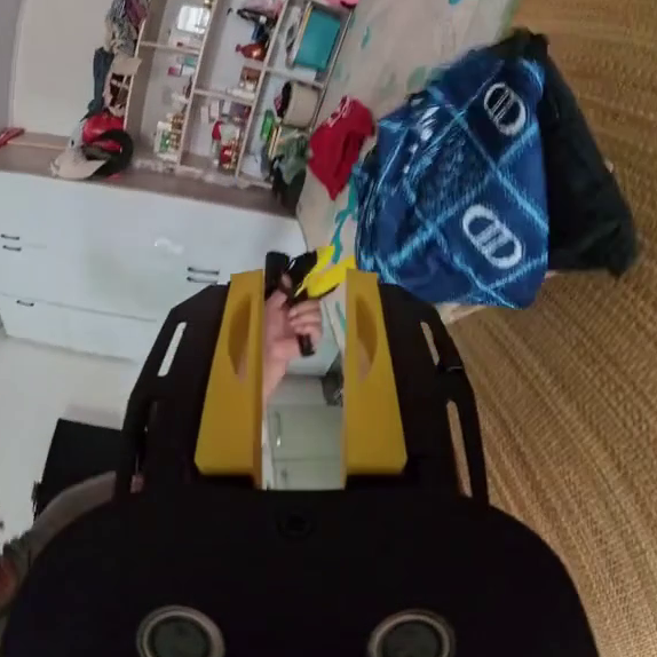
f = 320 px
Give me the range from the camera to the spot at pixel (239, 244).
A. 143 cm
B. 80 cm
A
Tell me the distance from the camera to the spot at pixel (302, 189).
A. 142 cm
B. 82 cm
A
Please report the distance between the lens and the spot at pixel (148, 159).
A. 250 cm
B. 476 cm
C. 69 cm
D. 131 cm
D
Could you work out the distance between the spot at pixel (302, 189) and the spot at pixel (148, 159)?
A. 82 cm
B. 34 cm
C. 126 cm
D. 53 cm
A
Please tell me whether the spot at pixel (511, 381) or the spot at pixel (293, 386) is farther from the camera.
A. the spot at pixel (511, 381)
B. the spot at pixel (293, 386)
B
